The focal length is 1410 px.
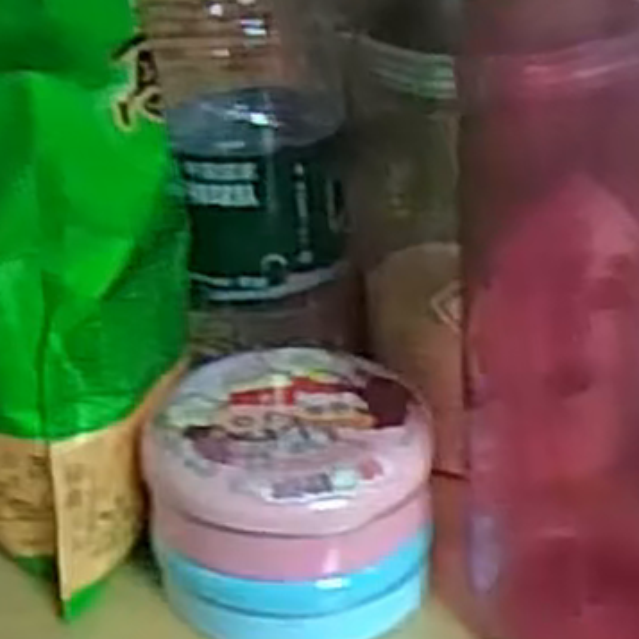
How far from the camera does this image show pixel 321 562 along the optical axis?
41.8 centimetres

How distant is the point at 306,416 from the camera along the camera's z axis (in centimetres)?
41.5

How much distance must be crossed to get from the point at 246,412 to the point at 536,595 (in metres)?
0.10

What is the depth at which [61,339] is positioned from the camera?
39.7 cm

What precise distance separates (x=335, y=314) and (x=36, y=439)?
0.13 metres

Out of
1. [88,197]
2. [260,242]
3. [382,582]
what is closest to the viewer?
[88,197]

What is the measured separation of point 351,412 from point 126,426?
0.07 m

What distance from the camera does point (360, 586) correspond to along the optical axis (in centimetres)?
42.5

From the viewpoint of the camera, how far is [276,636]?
1.378 feet

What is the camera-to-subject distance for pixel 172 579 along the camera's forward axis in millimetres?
425

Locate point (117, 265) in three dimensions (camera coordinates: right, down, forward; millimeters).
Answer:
(-57, -15, 396)

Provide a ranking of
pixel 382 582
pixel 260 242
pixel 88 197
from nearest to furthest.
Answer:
pixel 88 197 < pixel 382 582 < pixel 260 242

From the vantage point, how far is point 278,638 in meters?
0.42

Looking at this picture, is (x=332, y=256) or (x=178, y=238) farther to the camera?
(x=332, y=256)

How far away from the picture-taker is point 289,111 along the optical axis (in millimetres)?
482

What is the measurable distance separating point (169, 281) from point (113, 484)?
6.3 cm

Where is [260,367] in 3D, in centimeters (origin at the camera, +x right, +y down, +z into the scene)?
(-1.8, 1.5, 43.9)

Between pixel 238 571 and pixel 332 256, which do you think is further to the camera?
pixel 332 256

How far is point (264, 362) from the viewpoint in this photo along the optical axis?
17.36 inches

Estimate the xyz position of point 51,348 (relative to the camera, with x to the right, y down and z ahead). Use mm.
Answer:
(-76, 8, 396)

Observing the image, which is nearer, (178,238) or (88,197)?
(88,197)

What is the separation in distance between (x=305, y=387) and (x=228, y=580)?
2.41 inches
